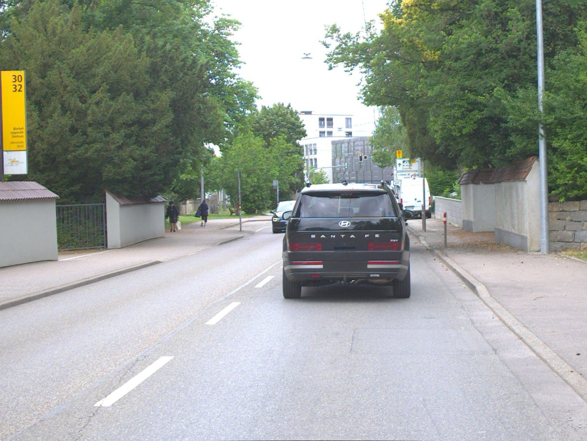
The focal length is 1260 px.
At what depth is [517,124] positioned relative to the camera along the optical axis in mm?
29462

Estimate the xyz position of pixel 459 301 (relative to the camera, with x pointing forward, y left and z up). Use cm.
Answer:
(1932, -256, -123)

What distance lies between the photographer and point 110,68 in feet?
142

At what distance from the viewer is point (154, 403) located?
31.5 ft

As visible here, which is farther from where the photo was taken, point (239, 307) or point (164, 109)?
point (164, 109)

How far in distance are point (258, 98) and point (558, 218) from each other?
5128cm

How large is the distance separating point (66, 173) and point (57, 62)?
12.3 feet

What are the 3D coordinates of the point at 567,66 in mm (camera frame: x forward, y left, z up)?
(30111, -6592, 3679)

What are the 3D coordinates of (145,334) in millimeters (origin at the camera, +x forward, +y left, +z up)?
(14929, 1750, -1343)

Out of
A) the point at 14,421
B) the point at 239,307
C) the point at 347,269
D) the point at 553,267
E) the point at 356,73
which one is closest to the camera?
the point at 14,421

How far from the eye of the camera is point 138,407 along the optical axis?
31.1ft

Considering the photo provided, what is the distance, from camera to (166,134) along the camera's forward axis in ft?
143

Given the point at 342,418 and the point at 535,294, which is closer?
the point at 342,418

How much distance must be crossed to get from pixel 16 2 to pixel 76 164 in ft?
37.6

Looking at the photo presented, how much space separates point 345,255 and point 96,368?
6.13m

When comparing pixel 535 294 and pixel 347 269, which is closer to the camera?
pixel 347 269

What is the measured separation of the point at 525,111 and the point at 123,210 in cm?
1829

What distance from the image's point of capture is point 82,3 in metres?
49.4

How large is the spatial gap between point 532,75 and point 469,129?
199 centimetres

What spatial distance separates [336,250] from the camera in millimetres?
17389

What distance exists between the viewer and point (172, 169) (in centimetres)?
4613

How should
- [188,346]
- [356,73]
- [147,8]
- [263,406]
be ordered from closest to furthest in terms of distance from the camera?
1. [263,406]
2. [188,346]
3. [356,73]
4. [147,8]

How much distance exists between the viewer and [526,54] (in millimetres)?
29558
